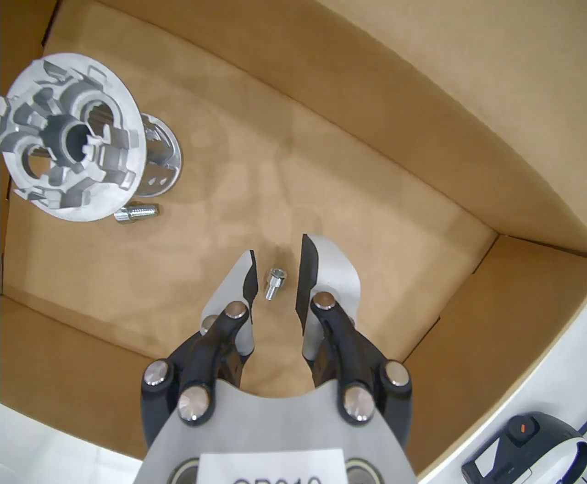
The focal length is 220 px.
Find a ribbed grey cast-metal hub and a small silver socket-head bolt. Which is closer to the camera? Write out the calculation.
Ribbed grey cast-metal hub: at (69, 142), depth ~ 7.4 cm
Small silver socket-head bolt: at (276, 283), depth ~ 14.1 cm
Comparison: 7.4 < 14.1
Closer to the camera: ribbed grey cast-metal hub
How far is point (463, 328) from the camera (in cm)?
14.0
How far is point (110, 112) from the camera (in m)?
0.07
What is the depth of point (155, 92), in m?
0.12
